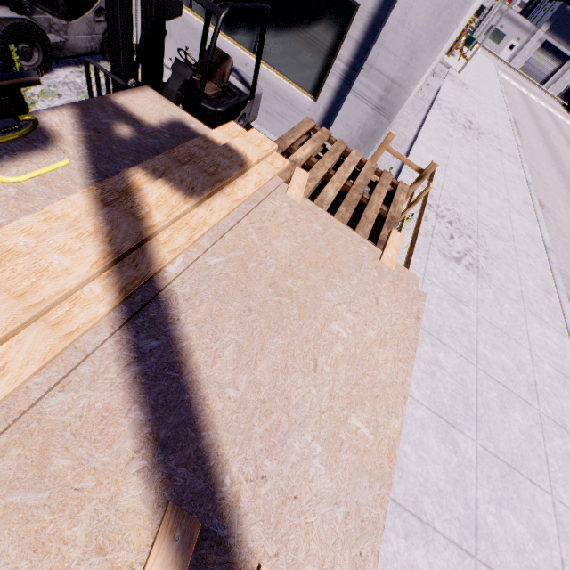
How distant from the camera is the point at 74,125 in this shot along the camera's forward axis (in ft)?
6.43

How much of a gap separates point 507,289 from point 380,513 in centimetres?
688

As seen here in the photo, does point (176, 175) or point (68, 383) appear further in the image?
point (176, 175)

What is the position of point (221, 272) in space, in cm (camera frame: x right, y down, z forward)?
(-38, -8, 171)

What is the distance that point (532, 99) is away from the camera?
33844 mm

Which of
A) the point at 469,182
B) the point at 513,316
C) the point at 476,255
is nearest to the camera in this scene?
the point at 513,316

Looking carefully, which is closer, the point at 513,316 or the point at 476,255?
the point at 513,316

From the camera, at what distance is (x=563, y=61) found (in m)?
46.8

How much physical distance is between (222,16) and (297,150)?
159 cm

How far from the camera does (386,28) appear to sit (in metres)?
4.24

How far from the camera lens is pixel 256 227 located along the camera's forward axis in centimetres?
202

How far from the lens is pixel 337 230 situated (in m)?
2.46

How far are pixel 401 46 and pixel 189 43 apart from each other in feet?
13.9

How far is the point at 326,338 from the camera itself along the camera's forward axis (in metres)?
1.74

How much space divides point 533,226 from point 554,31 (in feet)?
206

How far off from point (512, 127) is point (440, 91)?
6032 mm

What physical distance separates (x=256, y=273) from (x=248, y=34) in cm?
589

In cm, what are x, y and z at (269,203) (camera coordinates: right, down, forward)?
(-12, -63, 221)

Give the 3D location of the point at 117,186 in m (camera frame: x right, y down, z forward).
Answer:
(-1.05, -0.61, 1.78)

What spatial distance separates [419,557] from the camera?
9.25 feet

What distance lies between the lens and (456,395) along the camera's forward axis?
4133 mm

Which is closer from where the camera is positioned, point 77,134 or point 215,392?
point 215,392

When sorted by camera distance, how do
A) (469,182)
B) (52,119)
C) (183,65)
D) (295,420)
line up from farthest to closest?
(469,182) > (183,65) > (52,119) > (295,420)
